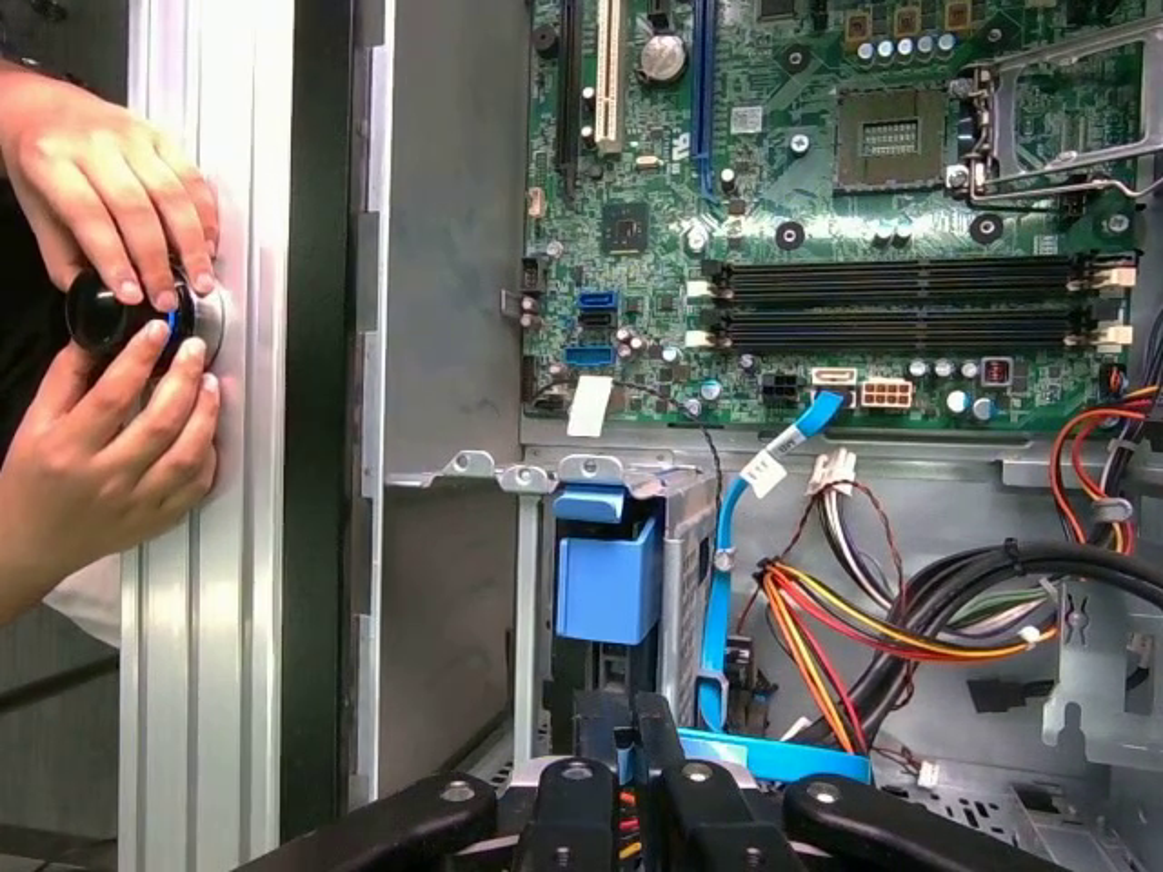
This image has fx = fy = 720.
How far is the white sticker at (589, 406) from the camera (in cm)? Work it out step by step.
Physical span ≈ 2.4 cm
Opposite edges: (582, 436), (597, 376)
Span in pixels = sqrt((597 - 582)^2 + (436 - 376)^2) = 62 px
Depth = focal length * physical span / span in pixels = 720 * 2.4 / 62 = 27.9 cm
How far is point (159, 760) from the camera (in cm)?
43.1
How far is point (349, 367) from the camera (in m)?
0.192
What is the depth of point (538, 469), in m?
0.190
